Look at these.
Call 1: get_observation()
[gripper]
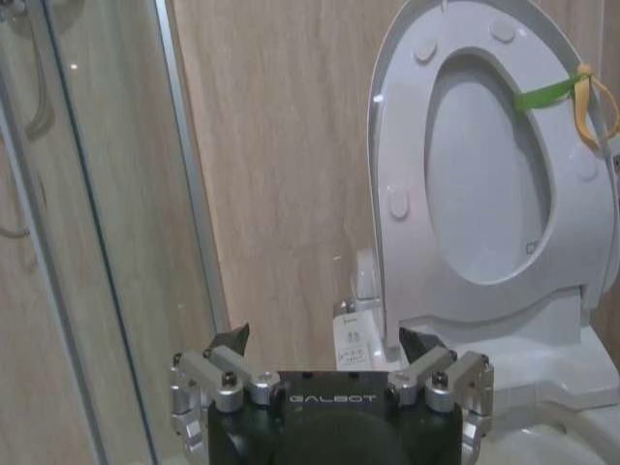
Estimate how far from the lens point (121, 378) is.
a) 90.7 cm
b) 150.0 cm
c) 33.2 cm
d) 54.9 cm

a) 90.7 cm

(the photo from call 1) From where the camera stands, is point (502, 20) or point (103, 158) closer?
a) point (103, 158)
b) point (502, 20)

b) point (502, 20)

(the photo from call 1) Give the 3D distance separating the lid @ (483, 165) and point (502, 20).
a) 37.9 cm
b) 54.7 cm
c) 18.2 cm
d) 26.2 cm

c) 18.2 cm

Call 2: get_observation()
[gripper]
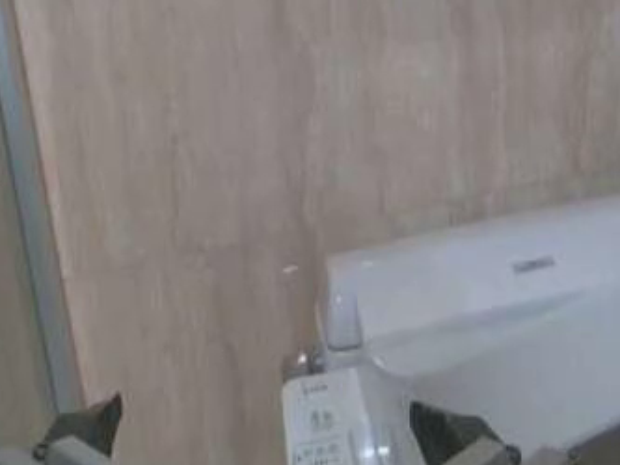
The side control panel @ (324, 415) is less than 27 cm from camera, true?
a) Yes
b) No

b) No

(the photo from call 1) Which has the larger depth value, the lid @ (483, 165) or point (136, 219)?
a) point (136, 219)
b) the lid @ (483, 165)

a) point (136, 219)

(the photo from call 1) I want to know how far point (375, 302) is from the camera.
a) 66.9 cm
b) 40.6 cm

a) 66.9 cm

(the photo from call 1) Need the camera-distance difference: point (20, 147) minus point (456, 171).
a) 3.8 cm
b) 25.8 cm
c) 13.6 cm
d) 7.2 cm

b) 25.8 cm

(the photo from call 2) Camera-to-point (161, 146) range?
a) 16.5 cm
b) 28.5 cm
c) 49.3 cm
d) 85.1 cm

d) 85.1 cm

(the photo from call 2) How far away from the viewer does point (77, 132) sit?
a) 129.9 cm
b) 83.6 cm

b) 83.6 cm

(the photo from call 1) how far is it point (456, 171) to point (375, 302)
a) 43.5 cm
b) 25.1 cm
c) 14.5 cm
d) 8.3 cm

b) 25.1 cm

